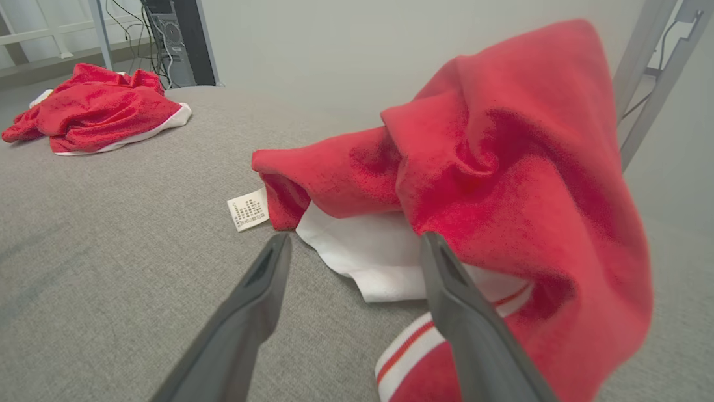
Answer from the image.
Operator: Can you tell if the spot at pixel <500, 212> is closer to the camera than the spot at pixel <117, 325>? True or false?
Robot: True
